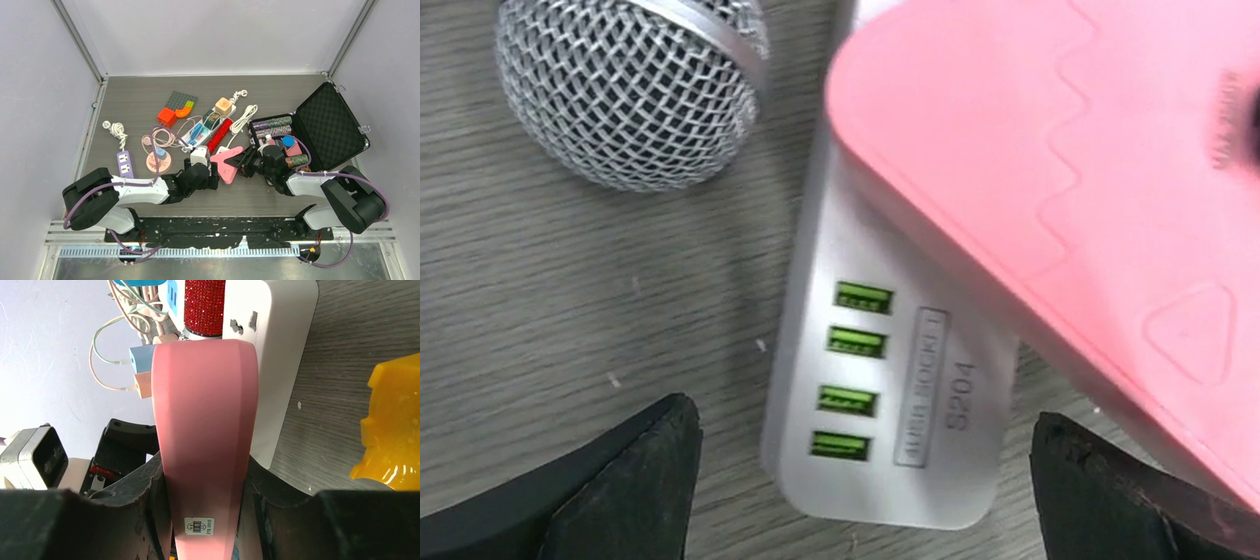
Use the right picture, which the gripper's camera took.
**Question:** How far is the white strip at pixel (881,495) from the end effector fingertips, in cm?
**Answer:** 1.7 cm.

